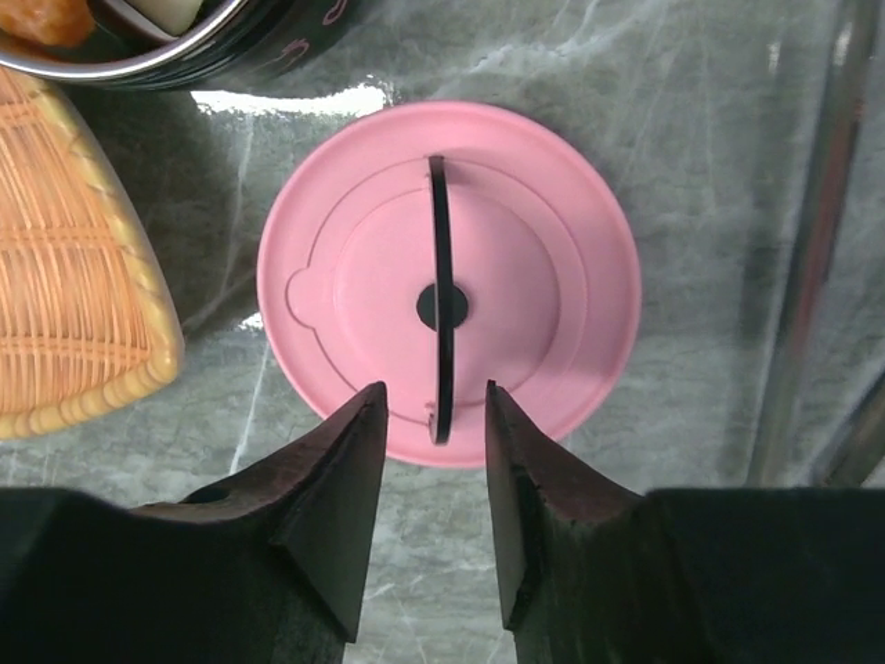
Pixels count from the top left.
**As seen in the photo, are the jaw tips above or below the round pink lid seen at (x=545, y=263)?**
below

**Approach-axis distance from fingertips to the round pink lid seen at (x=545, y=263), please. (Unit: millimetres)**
40 millimetres

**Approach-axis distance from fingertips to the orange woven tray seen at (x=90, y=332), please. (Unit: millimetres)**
38 millimetres

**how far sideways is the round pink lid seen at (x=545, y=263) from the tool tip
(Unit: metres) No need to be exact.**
0.03 metres to the right

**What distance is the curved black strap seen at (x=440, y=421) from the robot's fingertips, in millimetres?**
7 millimetres

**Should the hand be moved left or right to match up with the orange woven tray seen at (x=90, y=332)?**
left

